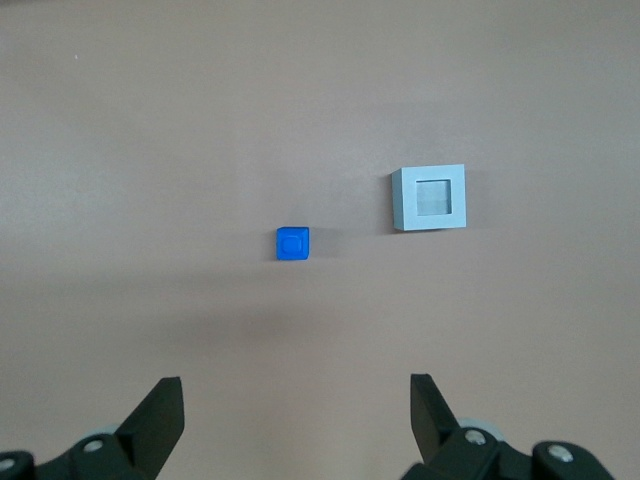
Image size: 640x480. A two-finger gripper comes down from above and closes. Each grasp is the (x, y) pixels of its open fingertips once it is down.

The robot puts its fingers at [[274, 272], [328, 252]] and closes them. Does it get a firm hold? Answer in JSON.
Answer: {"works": false, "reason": "slips"}

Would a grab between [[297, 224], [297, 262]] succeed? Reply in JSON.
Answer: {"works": true}

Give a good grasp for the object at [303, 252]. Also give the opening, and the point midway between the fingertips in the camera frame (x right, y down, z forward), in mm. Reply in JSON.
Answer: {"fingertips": [[271, 243], [315, 243]], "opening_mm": 66, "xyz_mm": [-47, 5, 581]}

